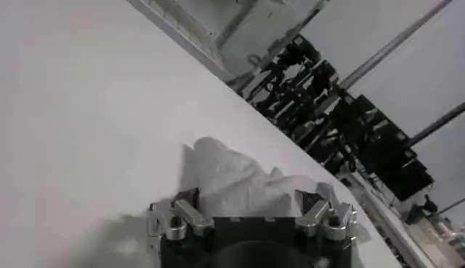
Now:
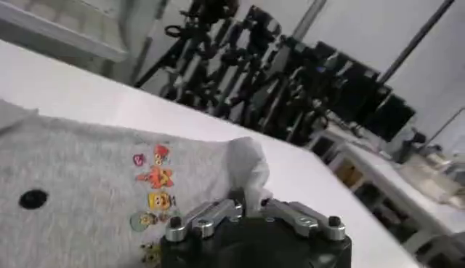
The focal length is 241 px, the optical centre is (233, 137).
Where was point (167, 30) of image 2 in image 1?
[250, 58]
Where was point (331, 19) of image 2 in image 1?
[378, 79]
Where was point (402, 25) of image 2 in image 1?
[440, 101]
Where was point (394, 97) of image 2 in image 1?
[418, 162]
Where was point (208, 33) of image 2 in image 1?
[284, 72]
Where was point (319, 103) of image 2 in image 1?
[348, 148]
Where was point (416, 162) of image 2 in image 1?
[425, 225]
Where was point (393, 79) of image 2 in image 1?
[418, 145]
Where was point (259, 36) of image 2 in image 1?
[322, 84]
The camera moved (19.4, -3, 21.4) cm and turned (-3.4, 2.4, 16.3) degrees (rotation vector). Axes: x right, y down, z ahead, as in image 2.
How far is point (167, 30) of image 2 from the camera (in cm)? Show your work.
In image 1: (250, 58)
Lens distortion: small
Without the rotation = (250, 58) rotated by (3.4, -2.4, -16.3) degrees = (215, 42)
Parallax in x = 215 - 167 = 48 px
Pixels from centre = 215 - 233 = -18 px
Depth = (focal length · move right - pixels from centre · move ahead) / parallax = (241 · 19.4 - (-18) · 21.4) / 48 = (4675.4 - (-385.2)) / 48 = 5060.6 / 48 = 105.4 cm
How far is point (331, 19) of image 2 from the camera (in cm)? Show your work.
In image 1: (378, 79)
Lens distortion: small
Without the rotation = (378, 79) rotated by (3.4, -2.4, -16.3) degrees = (344, 28)
Parallax in x = 344 - 331 = 13 px
Pixels from centre = 344 - 233 = 111 px
Depth = (focal length · move right - pixels from centre · move ahead) / parallax = (241 · 19.4 - 111 · 21.4) / 13 = (4675.4 - 2375.4) / 13 = 2300 / 13 = 176.9 cm
